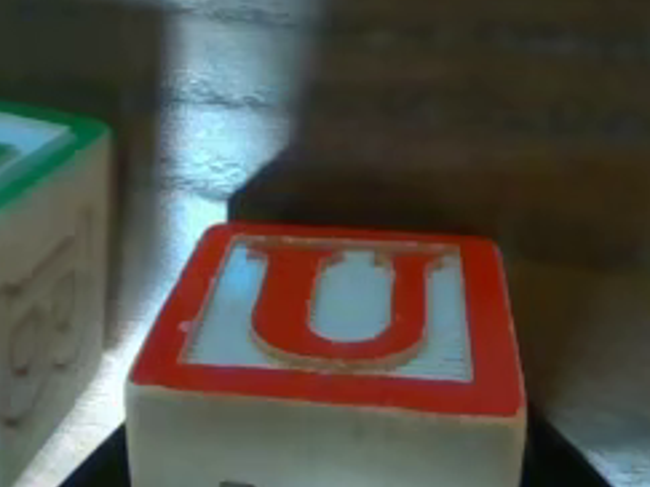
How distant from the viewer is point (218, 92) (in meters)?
0.09

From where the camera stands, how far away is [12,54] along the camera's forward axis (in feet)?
0.30

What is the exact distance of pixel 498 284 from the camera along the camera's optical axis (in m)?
0.08

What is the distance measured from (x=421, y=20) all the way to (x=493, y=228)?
2.2cm

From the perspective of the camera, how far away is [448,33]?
80 millimetres

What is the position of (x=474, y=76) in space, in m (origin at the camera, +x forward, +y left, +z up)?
(0.082, -0.014, 0.016)

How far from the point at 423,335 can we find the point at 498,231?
19 millimetres

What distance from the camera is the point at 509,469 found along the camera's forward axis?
0.07 m

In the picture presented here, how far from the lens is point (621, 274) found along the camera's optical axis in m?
0.09

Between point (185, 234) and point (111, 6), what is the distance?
0.084ft

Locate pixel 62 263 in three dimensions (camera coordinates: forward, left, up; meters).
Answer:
(0.087, 0.026, -0.002)

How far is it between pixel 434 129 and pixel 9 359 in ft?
0.15

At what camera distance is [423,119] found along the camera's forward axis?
0.277 feet

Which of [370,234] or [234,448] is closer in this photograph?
[234,448]

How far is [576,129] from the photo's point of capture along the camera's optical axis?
0.08 m

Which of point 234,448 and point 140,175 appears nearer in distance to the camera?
point 234,448

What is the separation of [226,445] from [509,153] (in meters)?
0.04

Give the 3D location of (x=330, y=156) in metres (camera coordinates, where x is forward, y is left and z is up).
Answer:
(0.088, -0.001, 0.009)

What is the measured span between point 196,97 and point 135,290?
25 millimetres

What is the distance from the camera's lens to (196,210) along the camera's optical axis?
94 mm
